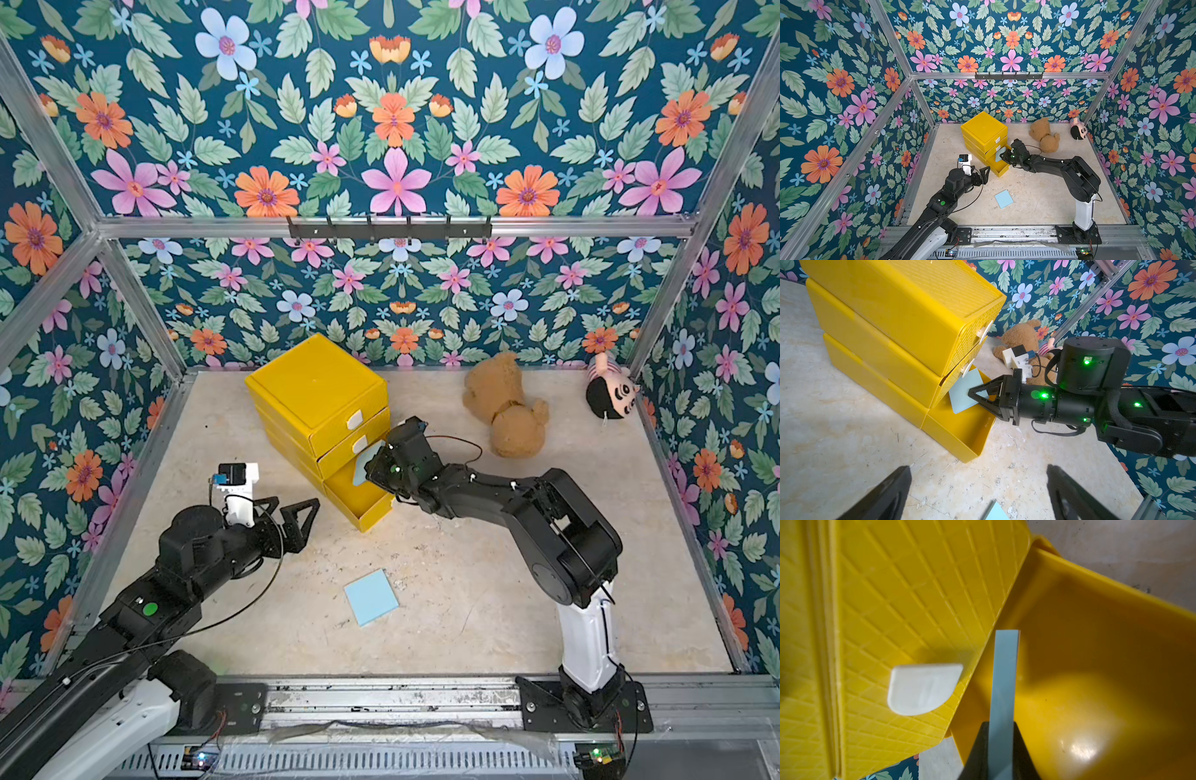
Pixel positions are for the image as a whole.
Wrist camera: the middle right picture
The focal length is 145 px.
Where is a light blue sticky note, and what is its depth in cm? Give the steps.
Location: (963, 392)
Edge pixels: (950, 398), (983, 382)
Apparent size = sqrt((983 - 950)^2 + (398 - 382)^2) = 37 px
Real size: about 7.2 cm
Depth = focal length * real size / apparent size = 145 * 7.2 / 37 = 28.2 cm
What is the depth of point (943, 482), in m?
0.257
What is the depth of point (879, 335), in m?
0.180
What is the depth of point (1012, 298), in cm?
58.7
